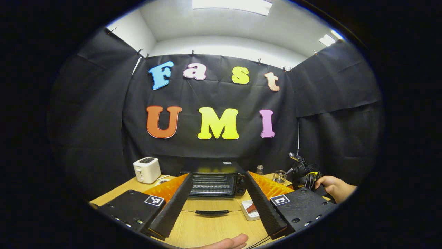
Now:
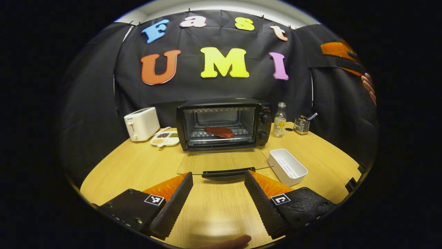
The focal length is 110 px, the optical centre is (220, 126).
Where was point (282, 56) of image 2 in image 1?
[271, 112]
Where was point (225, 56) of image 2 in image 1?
[219, 117]
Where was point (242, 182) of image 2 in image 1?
[221, 221]
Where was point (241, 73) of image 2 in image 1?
[232, 135]
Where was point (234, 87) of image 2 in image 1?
[225, 148]
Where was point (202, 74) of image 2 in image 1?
[198, 136]
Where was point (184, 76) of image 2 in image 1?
[183, 135]
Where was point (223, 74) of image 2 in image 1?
[217, 136]
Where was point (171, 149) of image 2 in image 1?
hidden
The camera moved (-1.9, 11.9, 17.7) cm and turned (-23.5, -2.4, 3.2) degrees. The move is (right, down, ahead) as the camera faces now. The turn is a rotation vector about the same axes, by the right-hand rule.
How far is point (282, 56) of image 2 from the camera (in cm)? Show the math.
In image 1: (271, 112)
Lens distortion: too large to triangulate
Depth by eye: about 62.3 cm
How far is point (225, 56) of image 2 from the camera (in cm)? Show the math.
In image 1: (219, 117)
Lens distortion: too large to triangulate
Depth by eye: about 63.1 cm
